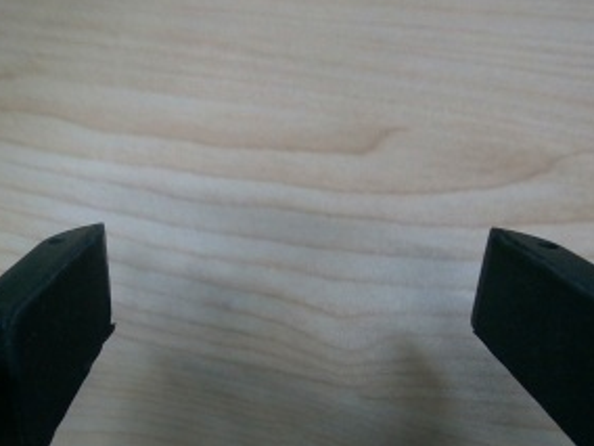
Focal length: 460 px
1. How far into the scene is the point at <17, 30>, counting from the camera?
~16.3 centimetres
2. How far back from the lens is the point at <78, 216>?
~12.6 centimetres
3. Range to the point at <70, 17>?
~16.8 centimetres
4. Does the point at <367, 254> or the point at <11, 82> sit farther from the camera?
The point at <11, 82>
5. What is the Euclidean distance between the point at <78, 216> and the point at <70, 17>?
~9.2 centimetres
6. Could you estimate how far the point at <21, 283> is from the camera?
~6.3 centimetres
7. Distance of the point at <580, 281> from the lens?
~7.4 centimetres
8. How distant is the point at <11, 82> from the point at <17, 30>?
~2.8 centimetres
